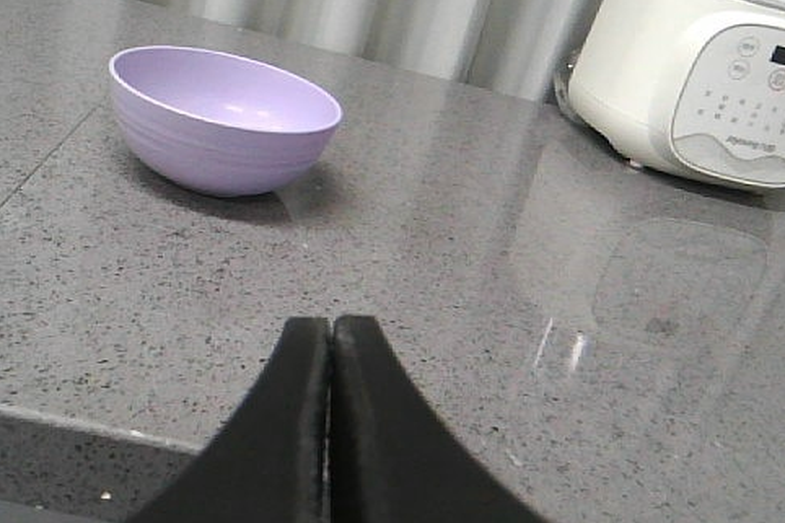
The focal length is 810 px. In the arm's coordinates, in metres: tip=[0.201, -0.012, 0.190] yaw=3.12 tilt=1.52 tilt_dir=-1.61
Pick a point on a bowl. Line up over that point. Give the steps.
Bowl: pixel (249, 147)
Going straight down, the gripper lands: below the image
Error right in the image ≈ -0.019 m
Error up in the image ≈ 0.293 m
Image right, in the arm's axes = (cos(yaw), sin(yaw)) = (cos(3.12), sin(3.12)) = (-1.000, 0.022)
Image up, in the arm's axes = (-sin(yaw), cos(yaw)) = (-0.022, -1.000)
Move = error right * image right + error up * image up = -0.019 * (-1.000, 0.022) + 0.293 * (-0.022, -1.000) = (0.013, -0.293) m
Goal = tip + move = (0.201, -0.012) + (0.013, -0.293) = (0.214, -0.305) m
Length of the move = sqrt(0.013^2 + (-0.293)^2) = 0.293 m
Already lined up (within 0.02 m)? 0.293 >= 0.02, so no
